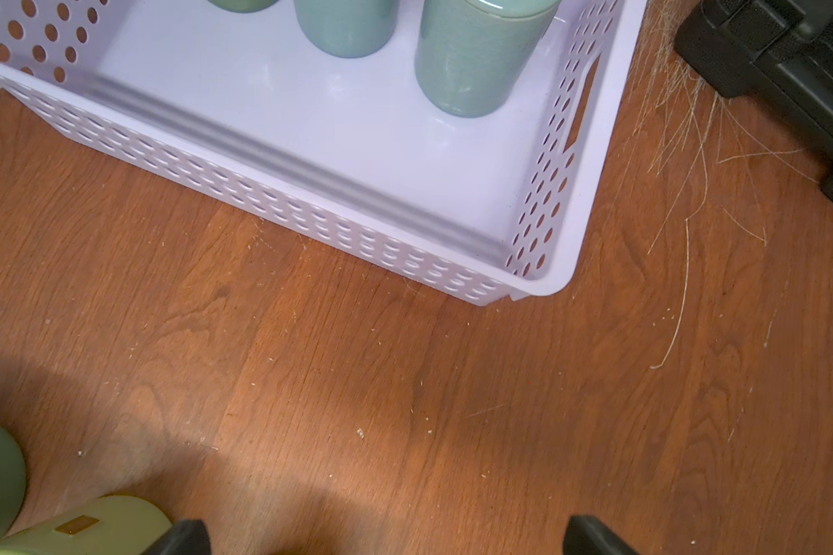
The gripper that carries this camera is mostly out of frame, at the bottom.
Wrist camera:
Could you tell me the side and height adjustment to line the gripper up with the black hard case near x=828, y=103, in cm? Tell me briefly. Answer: 30 cm right and 10 cm up.
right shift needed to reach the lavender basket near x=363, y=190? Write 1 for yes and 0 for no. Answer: 0
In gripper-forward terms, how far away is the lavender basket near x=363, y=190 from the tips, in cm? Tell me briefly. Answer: 22 cm.
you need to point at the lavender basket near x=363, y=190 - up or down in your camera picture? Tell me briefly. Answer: Should be up.
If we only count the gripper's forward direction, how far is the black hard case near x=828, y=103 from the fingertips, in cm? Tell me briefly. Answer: It's 23 cm.
